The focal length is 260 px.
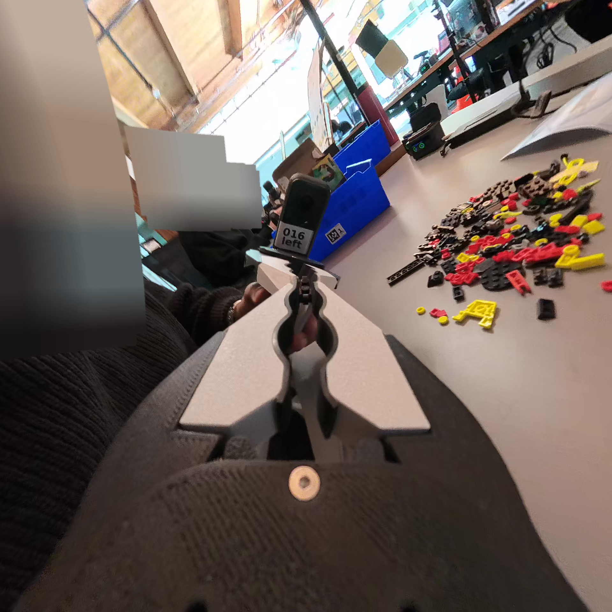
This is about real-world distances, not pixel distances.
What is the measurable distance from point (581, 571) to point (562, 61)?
2.660 ft

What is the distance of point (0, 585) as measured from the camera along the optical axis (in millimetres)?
116

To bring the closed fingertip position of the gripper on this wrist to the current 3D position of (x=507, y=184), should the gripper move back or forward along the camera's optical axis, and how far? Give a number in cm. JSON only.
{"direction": "forward", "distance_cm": 16.7}

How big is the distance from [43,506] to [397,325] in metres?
0.290

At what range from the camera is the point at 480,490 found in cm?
5.3

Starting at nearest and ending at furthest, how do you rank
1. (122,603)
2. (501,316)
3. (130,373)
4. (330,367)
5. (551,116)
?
1. (122,603)
2. (330,367)
3. (501,316)
4. (130,373)
5. (551,116)

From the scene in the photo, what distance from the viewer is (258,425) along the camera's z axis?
0.068 meters

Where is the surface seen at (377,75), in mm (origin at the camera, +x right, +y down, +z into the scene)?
(1266, -4092, 4562)

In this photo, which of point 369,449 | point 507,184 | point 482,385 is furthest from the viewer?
point 507,184

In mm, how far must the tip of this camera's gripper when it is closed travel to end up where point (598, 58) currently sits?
655

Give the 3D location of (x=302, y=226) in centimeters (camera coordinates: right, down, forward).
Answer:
(-0.4, -8.8, 28.4)

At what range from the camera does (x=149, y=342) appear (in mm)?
287

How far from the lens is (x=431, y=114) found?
626 mm

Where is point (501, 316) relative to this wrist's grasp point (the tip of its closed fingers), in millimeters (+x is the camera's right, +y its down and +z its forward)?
(153, 23, 49)

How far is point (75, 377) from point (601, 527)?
0.304m

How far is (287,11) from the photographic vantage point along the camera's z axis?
480.4cm

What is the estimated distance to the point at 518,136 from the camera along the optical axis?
0.399 metres

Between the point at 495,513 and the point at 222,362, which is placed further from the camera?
the point at 222,362

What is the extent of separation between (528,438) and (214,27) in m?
6.286

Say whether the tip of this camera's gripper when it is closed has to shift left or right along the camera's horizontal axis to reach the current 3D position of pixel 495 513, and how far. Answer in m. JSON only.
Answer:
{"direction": "right", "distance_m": 0.036}

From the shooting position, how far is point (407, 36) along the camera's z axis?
495.3cm

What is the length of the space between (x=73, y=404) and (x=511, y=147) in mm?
607

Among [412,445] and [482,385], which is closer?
[412,445]

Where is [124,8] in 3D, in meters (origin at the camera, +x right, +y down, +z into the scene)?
(-1.840, -3.018, 2.607)

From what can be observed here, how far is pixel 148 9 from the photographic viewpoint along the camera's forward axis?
310.3cm

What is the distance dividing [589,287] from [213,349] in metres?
0.241

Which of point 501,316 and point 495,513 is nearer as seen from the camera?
point 495,513
